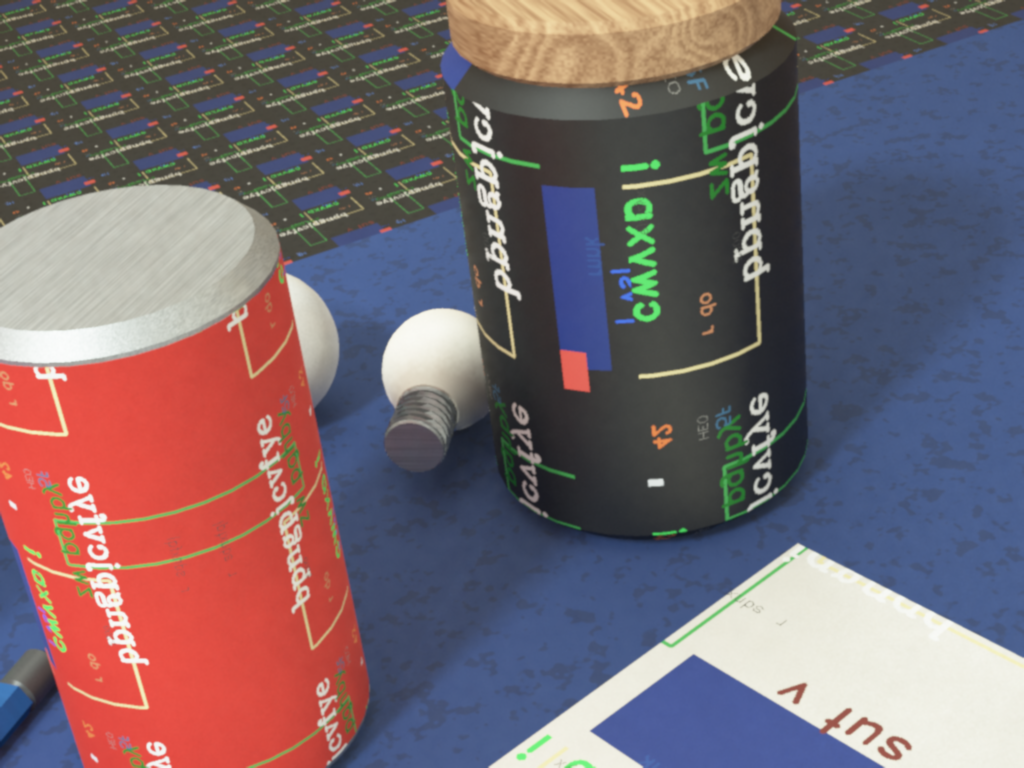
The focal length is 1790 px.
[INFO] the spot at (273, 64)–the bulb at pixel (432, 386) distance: 2.76 m.
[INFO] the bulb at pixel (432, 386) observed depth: 0.47 m.
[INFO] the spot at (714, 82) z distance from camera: 0.38 m.
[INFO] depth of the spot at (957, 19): 2.98 m.
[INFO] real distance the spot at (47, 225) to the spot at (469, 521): 0.15 m.
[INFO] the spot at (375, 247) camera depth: 0.60 m.
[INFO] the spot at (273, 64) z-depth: 3.15 m.
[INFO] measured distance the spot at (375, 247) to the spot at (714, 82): 0.23 m.
